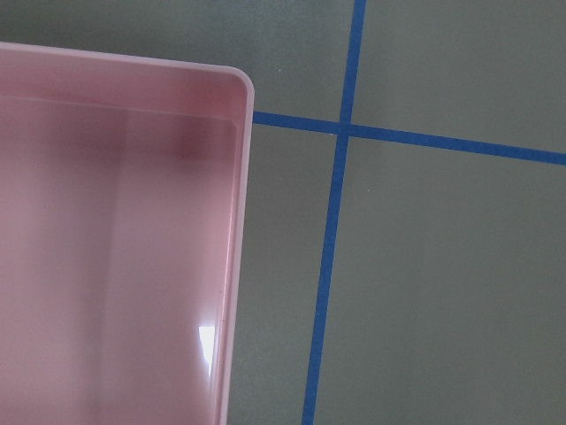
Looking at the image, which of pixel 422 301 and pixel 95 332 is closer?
pixel 95 332

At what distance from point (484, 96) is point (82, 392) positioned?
420mm

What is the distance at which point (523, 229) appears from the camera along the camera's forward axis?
36.3cm

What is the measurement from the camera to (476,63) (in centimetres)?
35.5

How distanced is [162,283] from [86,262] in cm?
6.3

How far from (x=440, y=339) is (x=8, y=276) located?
14.34 inches

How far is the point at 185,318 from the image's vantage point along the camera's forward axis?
1.107 feet

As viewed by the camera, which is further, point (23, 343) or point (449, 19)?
point (449, 19)

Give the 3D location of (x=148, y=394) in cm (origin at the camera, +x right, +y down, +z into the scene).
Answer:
(-11.2, 15.1, 33.7)

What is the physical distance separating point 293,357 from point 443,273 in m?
0.150

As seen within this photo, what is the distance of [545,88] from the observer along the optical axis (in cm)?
36.1

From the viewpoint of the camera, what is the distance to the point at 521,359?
36.6 centimetres

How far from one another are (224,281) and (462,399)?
237mm

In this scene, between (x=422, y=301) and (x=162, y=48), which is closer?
(x=162, y=48)

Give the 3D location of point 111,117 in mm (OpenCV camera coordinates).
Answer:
(-139, -76, 329)

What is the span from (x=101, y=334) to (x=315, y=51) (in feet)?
0.958

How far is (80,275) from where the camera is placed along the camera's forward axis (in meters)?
0.329

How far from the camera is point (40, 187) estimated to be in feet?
1.068

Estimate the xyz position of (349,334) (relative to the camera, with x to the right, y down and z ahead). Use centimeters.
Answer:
(5.7, 10.6, 35.2)

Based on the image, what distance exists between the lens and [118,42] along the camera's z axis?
1.082ft

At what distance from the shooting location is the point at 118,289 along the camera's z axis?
1.090ft
